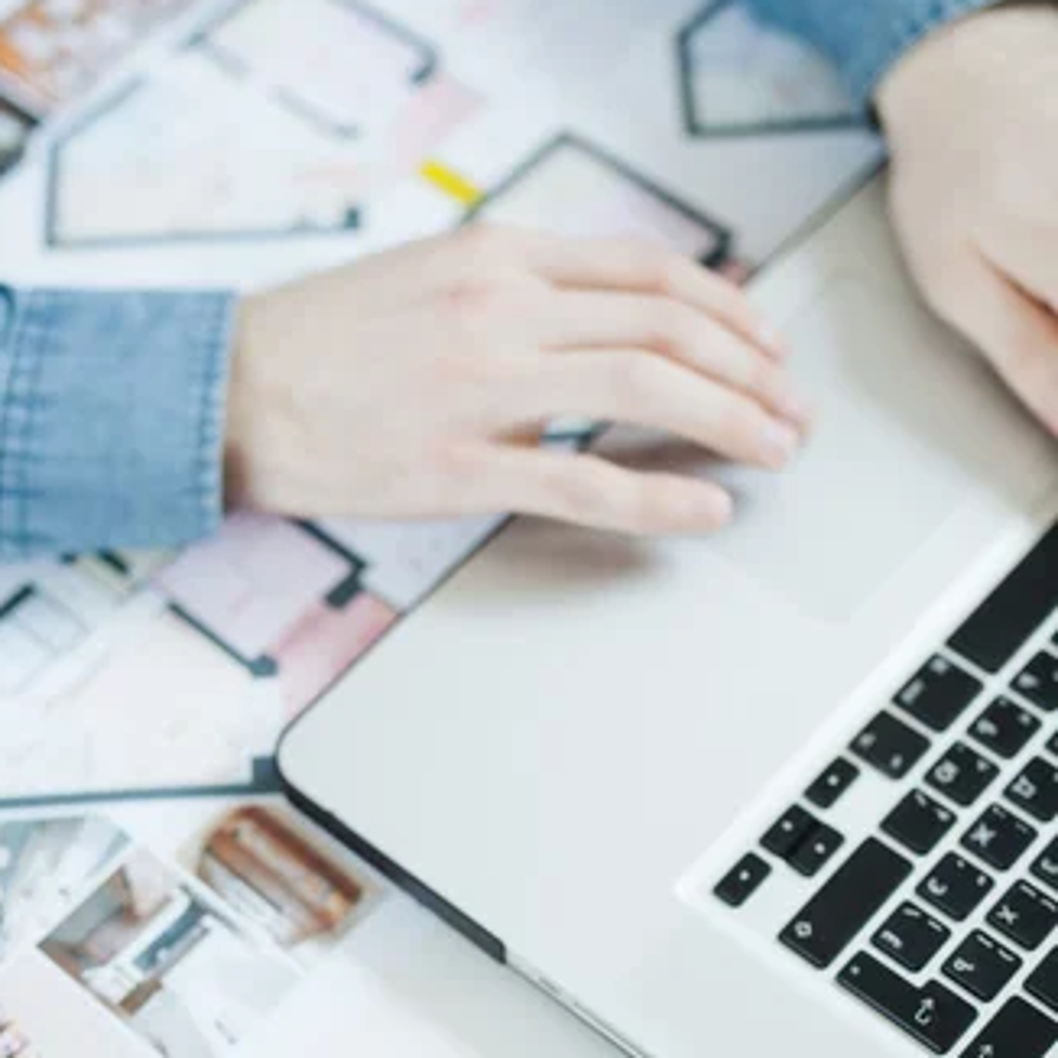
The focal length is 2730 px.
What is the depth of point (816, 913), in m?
0.67
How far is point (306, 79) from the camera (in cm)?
83.9
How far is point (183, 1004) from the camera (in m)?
0.71
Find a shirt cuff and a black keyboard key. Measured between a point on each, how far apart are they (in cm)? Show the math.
Shirt cuff: at (111, 420), depth: about 74.6 cm
Black keyboard key: at (910, 1004), depth: about 65.7 cm
Difference across the image: about 25.3 cm
Depth difference = 74.6 - 65.7 = 8.9 cm
Straight-line distance = sqrt(difference across the image^2 + depth difference^2) = sqrt(25.3^2 + 8.9^2) = 26.8 cm
